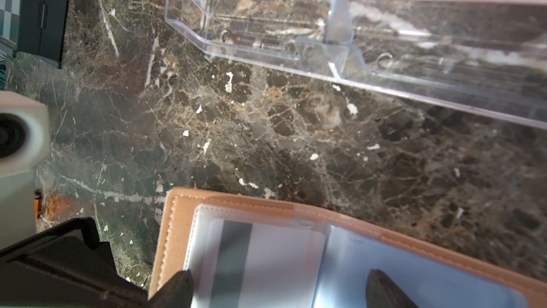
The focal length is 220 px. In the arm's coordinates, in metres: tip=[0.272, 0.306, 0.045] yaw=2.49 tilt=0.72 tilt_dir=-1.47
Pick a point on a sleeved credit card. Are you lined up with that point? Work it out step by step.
Sleeved credit card: pixel (237, 259)
Where the gripper would land if lowered vertically: (275, 283)
Gap right in the picture ≈ -0.012 m
Gap up in the picture ≈ 0.011 m
Picture right, in the arm's axes = (cos(yaw), sin(yaw)) = (cos(2.49), sin(2.49)) = (-0.795, 0.606)
Picture up, in the arm's axes = (-sin(yaw), cos(yaw)) = (-0.606, -0.795)
Move = gap right × picture right + gap up × picture up = -0.012 × (-0.795, 0.606) + 0.011 × (-0.606, -0.795) = (0.003, -0.016) m
Goal = tip + move = (0.272, 0.306) + (0.003, -0.016) = (0.275, 0.290) m
Distance to move = √(0.003² + (-0.016)²) = 0.016 m
Lined up (within 0.02 m)? 0.016 < 0.02, so yes
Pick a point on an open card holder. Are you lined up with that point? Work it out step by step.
Open card holder: pixel (174, 224)
Where the gripper would land if lowered vertically: (275, 283)
Gap right in the picture ≈ -0.040 m
Gap up in the picture ≈ 0.022 m
Picture right, in the arm's axes = (cos(yaw), sin(yaw)) = (cos(2.49), sin(2.49)) = (-0.795, 0.606)
Picture up, in the arm's axes = (-sin(yaw), cos(yaw)) = (-0.606, -0.795)
Move = gap right × picture right + gap up × picture up = -0.040 × (-0.795, 0.606) + 0.022 × (-0.606, -0.795) = (0.018, -0.042) m
Goal = tip + move = (0.272, 0.306) + (0.018, -0.042) = (0.290, 0.264) m
Distance to move = √(0.018² + (-0.042)²) = 0.046 m
Lined up (within 0.02 m)? 0.046 ≥ 0.02, so no
